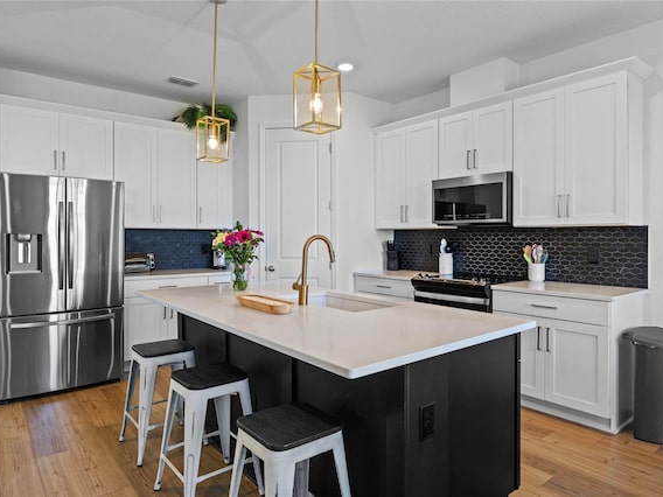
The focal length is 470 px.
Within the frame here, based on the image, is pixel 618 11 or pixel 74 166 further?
pixel 74 166

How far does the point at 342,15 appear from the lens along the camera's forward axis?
10.2 ft

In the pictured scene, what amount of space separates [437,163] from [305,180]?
4.41ft

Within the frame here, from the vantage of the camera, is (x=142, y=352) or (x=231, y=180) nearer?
(x=142, y=352)

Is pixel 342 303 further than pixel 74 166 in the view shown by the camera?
No

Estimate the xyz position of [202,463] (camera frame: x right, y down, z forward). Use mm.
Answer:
(-709, 1185, 2580)

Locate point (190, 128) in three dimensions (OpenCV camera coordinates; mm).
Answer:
(-1461, -1246, 4878)

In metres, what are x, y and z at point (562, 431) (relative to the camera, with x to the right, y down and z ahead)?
(1.49, 1.18, 3.00)

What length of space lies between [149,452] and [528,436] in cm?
231

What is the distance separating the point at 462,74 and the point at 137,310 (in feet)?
11.9

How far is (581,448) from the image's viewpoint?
274 centimetres

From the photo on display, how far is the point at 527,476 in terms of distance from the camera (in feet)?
7.97

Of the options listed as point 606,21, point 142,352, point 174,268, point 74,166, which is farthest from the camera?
point 174,268

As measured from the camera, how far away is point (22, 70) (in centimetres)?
422

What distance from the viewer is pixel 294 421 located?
5.62 ft

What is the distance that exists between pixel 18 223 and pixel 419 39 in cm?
333

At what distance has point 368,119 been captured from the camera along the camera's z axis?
493cm

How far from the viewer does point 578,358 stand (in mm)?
3026

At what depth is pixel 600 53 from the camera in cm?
341

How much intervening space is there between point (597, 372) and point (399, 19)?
2661mm

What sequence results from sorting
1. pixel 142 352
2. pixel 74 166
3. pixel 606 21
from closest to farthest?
pixel 142 352, pixel 606 21, pixel 74 166

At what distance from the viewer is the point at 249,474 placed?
7.92 feet

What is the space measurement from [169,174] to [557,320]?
12.4ft
